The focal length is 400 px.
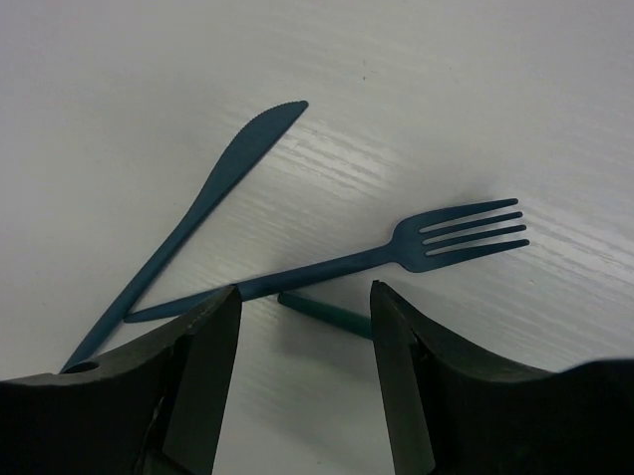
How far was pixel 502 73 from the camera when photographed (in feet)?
0.475

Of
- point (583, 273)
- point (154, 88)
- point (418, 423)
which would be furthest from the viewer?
point (154, 88)

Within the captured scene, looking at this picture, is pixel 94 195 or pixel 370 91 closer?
pixel 370 91

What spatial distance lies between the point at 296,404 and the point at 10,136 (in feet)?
0.619

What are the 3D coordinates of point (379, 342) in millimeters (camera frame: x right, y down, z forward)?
(20, 34, 129)

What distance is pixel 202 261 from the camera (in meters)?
0.176

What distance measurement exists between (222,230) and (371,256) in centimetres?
6.6

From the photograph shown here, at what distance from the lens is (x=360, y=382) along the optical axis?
0.166 meters

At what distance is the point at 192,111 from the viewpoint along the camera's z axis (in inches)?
6.75

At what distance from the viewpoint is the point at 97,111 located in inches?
7.14

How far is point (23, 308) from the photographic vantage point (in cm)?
19.9

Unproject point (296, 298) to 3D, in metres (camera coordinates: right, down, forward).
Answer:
(-0.009, 0.026, 0.169)

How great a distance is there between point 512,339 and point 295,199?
4.04 inches

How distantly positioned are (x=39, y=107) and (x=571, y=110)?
23.1 cm

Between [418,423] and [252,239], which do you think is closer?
[418,423]

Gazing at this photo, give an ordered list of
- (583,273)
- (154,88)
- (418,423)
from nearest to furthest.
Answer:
(418,423) → (583,273) → (154,88)

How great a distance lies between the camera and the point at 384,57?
0.153 meters

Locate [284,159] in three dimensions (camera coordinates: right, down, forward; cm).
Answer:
(-1.3, -3.2, 16.5)

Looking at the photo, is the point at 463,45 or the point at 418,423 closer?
the point at 418,423

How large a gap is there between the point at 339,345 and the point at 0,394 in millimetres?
135

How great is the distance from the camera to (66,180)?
7.39 inches

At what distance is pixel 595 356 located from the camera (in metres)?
0.146

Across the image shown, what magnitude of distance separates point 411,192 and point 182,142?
101 mm
